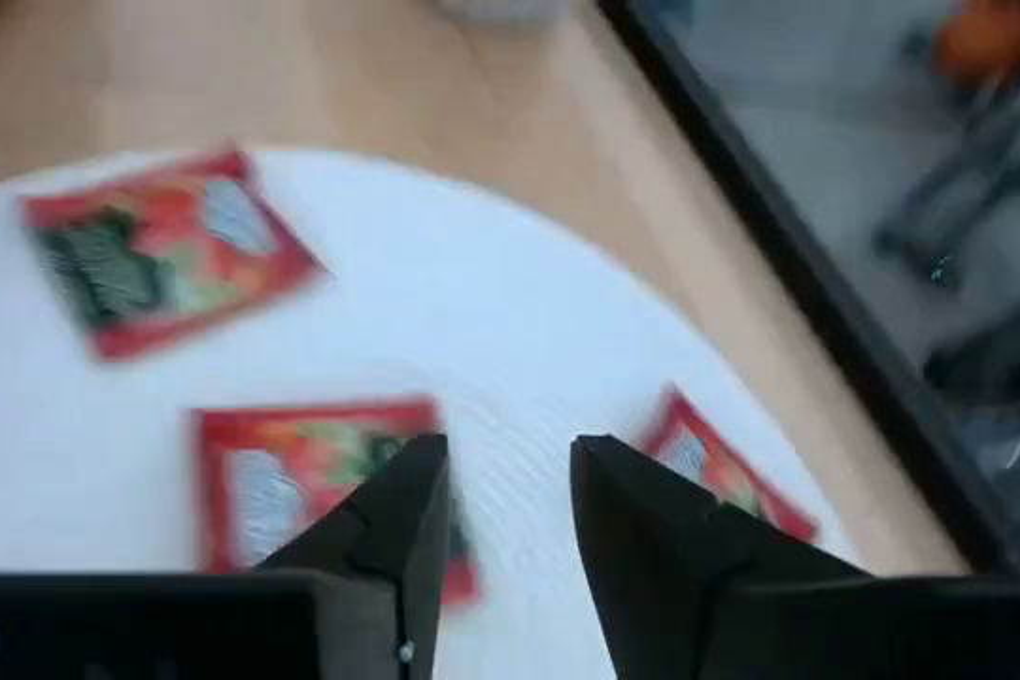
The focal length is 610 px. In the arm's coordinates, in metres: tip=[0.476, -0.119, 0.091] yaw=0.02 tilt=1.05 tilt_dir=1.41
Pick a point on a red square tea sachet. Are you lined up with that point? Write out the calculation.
Red square tea sachet: pixel (169, 244)
Going straight down, the gripper lands at: (398, 581)
Gap right in the image ≈ -0.087 m
Gap up in the image ≈ 0.098 m
Image right, in the arm's axes = (cos(yaw), sin(yaw)) = (cos(0.02), sin(0.02)) = (1.000, 0.020)
Image up, in the arm's axes = (-sin(yaw), cos(yaw)) = (-0.020, 1.000)
Move = gap right * image right + gap up * image up = -0.087 * (1.000, 0.020) + 0.098 * (-0.020, 1.000) = (-0.089, 0.096) m
Goal = tip + move = (0.476, -0.119) + (-0.089, 0.096) = (0.387, -0.023) m
Distance to move = sqrt((-0.089)^2 + 0.096^2) = 0.131 m
Lined up (within 0.02 m)? 0.131 >= 0.02, so no
